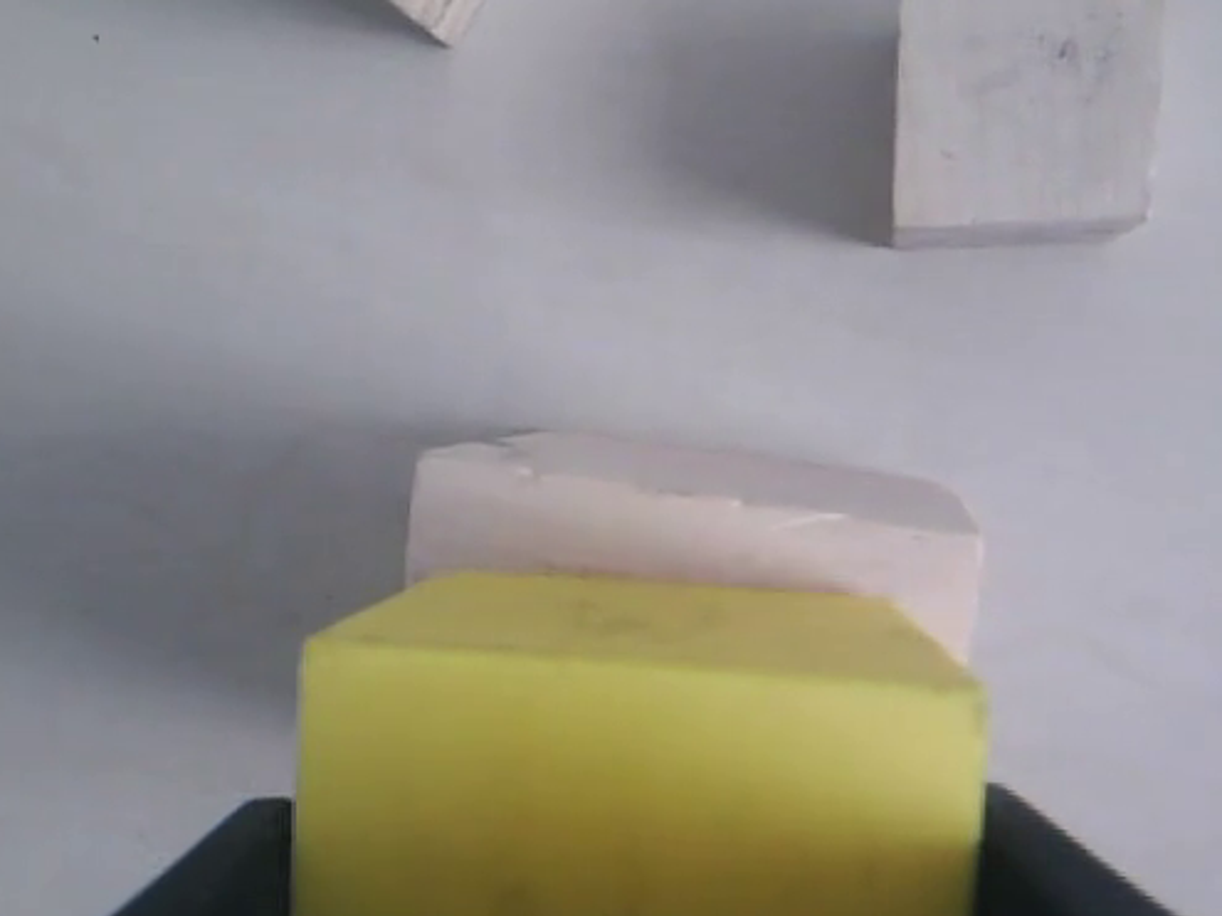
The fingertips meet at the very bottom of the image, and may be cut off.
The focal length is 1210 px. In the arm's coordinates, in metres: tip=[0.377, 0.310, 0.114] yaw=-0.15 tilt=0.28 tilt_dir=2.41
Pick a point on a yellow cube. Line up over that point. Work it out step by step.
Yellow cube: at (638, 865)
Where the gripper would land: (624, 887)
Offset right in the image ≈ 0.004 m
Offset up in the image ≈ 0.010 m
Image right, in the arm's axes = (cos(yaw), sin(yaw)) = (cos(-0.15), sin(-0.15)) = (0.989, -0.149)
Image up, in the arm's axes = (-sin(yaw), cos(yaw)) = (0.149, 0.989)
Move = offset right × image right + offset up × image up = 0.004 × (0.989, -0.149) + 0.010 × (0.149, 0.989) = (0.005, 0.009) m
Goal = tip + move = (0.377, 0.310) + (0.005, 0.009) = (0.382, 0.319) m
Length of the move = √(0.005² + 0.009²) = 0.010 m
Lined up before the move (within 0.02 m)? 0.010 < 0.02, so yes
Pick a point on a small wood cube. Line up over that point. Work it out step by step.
Small wood cube: at (1030, 109)
Where the gripper would land: (624, 887)
Offset right in the image ≈ 0.040 m
Offset up in the image ≈ 0.087 m
Image right, in the arm's axes = (cos(yaw), sin(yaw)) = (cos(-0.15), sin(-0.15)) = (0.989, -0.149)
Image up, in the arm's axes = (-sin(yaw), cos(yaw)) = (0.149, 0.989)
Move = offset right × image right + offset up × image up = 0.040 × (0.989, -0.149) + 0.087 × (0.149, 0.989) = (0.053, 0.080) m
Goal = tip + move = (0.377, 0.310) + (0.053, 0.080) = (0.430, 0.390) m
Length of the move = √(0.053² + 0.080²) = 0.096 m
Lined up before the move (within 0.02 m)? 0.096 ≥ 0.02, so no
